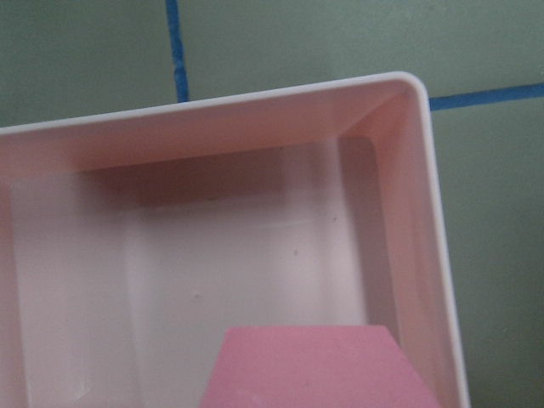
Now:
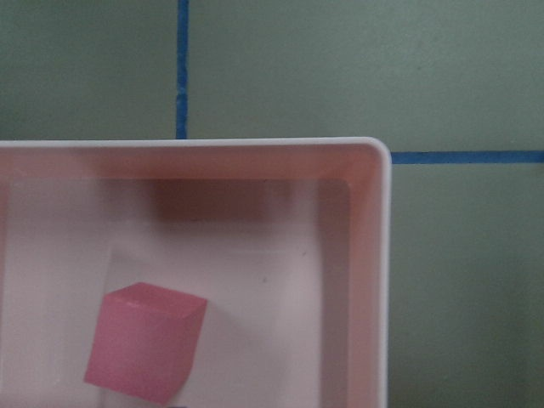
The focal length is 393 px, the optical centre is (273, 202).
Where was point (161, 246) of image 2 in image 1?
[178, 232]
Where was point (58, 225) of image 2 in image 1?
[66, 224]
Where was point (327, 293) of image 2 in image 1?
[362, 259]
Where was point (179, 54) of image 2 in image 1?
[172, 25]
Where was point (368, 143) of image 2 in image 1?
[399, 78]
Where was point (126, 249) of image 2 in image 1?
[141, 239]
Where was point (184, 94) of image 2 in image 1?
[181, 68]
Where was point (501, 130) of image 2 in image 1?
[529, 61]
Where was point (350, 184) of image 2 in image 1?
[373, 140]
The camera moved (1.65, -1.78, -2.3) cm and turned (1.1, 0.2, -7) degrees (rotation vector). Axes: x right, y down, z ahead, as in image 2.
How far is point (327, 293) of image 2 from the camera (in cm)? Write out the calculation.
Match in image 1: (362, 259)
Lens distortion: small
Without the rotation = (362, 259) rotated by (-1.1, -0.2, 7) degrees = (353, 277)
Parallax in x = 353 − 327 = 26 px
Pixels from centre = 353 − 273 = 80 px
Depth = (focal length × move right − pixels from centre × move ahead) / parallax = (393 × 1.65 − 80 × (-2.3)) / 26 = (648.45 − (-184)) / 26 = 832.45 / 26 = 32.0 cm
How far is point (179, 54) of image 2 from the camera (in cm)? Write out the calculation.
Match in image 1: (172, 25)
Lens distortion: small
Without the rotation = (172, 25) rotated by (-1.1, -0.2, 7) degrees = (193, 23)
Parallax in y = 23 − 54 = -31 px
Pixels from centre = 23 − 202 = -179 px
Depth = (focal length × move down − pixels from centre × move ahead) / parallax = (393 × (-1.78) − (-179) × (-2.3)) / (-31) = (-699.54 − 411.7) / (-31) = -1111.24 / (-31) = 35.8 cm
